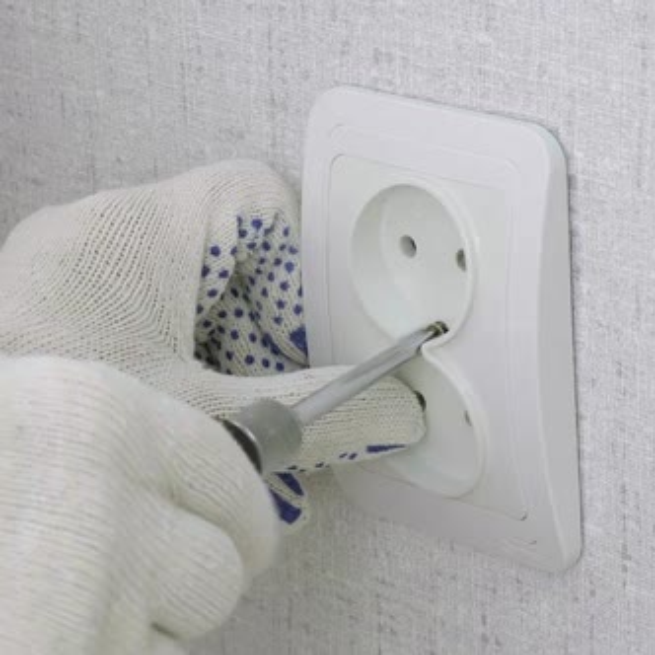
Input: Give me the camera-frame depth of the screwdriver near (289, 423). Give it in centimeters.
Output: About 61 centimeters
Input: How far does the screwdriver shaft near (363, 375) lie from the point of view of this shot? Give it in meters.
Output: About 0.63 meters
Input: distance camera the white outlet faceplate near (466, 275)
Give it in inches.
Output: About 25 inches
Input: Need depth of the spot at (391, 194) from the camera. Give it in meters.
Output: About 0.64 meters
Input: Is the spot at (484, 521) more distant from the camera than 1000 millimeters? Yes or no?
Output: No
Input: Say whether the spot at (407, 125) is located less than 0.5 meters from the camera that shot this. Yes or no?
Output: No
